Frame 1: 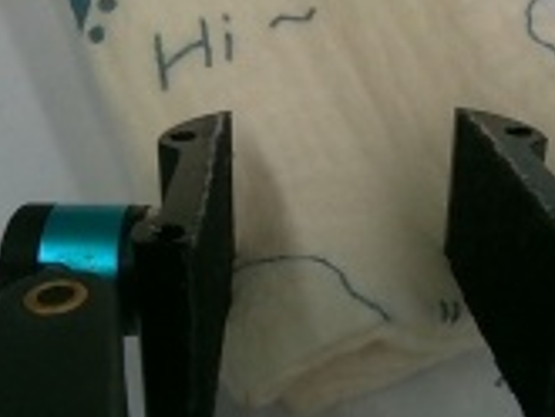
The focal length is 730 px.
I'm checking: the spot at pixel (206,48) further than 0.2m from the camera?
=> No.
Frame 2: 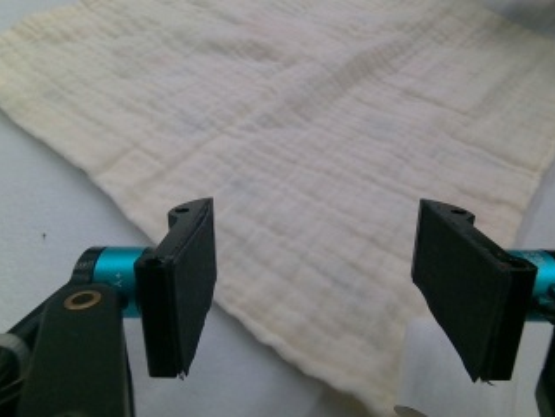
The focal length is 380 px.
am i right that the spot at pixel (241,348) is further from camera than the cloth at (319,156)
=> No.
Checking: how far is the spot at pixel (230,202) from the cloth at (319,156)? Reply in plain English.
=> Around 0.05m, point to point.
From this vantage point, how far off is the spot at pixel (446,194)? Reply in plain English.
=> I'd say 0.18m.
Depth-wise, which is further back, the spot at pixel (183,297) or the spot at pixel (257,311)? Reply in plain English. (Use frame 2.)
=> The spot at pixel (257,311).
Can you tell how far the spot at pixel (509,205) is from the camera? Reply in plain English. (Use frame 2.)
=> Maybe 0.17m.
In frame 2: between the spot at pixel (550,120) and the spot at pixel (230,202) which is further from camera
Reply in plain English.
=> It would be the spot at pixel (550,120).
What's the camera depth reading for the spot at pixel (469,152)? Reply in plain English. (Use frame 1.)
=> That's 0.09m.
